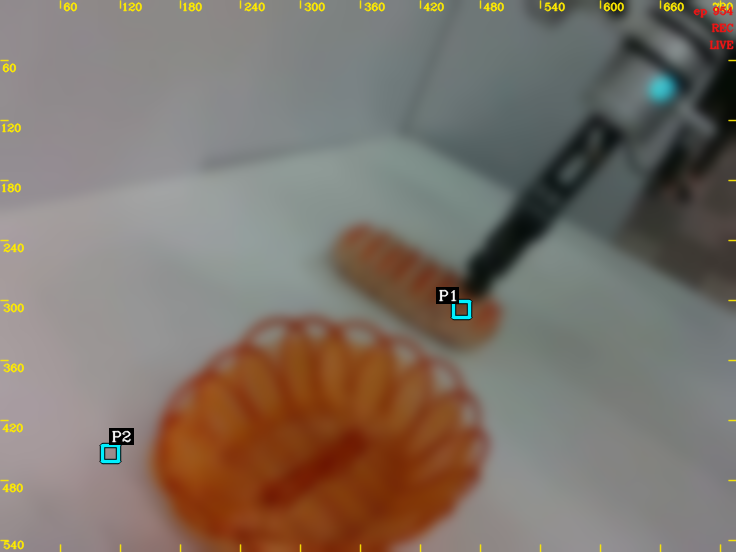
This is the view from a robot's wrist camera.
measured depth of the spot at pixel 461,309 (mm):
502
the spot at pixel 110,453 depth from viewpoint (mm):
329
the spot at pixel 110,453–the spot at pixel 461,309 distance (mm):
263
